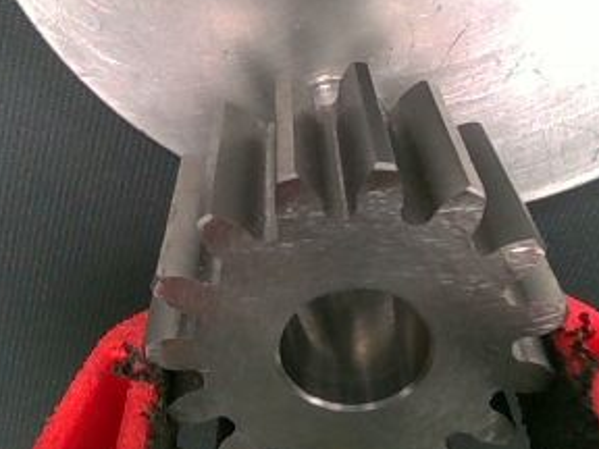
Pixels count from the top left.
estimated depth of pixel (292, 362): 8.7 cm
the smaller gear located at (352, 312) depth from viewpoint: 9.1 cm
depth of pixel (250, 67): 11.7 cm
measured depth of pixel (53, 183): 13.5 cm
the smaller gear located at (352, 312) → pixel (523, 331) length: 1.9 cm
